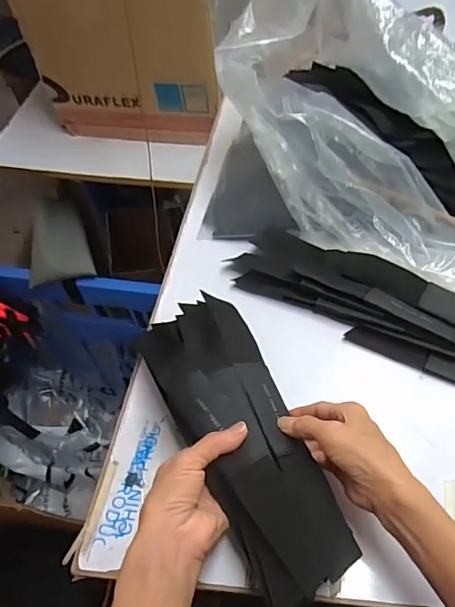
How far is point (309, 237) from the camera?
60.9 cm

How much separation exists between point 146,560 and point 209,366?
0.609 ft

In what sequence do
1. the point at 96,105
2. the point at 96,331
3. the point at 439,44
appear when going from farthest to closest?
the point at 96,331
the point at 96,105
the point at 439,44

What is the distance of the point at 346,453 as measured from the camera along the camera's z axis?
34.8cm

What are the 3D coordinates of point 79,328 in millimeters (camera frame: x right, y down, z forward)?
(-338, 70, 1187)

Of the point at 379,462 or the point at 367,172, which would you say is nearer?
the point at 379,462

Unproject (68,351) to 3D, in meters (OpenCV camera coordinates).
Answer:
(-0.373, 0.126, 1.202)

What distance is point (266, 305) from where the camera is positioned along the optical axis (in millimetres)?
576

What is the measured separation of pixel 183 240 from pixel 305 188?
0.565 ft

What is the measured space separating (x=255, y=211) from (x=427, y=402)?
0.317 metres

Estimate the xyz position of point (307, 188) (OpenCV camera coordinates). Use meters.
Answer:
(0.099, -0.133, 0.595)

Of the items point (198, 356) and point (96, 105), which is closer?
point (198, 356)

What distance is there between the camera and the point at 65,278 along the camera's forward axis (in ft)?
3.275

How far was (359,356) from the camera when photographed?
524 millimetres

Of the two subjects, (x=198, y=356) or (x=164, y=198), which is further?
(x=164, y=198)

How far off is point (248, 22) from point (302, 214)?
9.73 inches

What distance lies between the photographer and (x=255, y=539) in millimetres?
343

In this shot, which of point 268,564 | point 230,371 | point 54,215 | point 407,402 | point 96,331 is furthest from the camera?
point 96,331

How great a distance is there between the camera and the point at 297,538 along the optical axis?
1.094 feet

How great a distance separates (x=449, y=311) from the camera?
0.517 metres

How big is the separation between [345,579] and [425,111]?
1.734ft

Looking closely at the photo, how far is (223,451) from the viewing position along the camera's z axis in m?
0.374

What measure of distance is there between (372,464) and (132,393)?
0.904ft
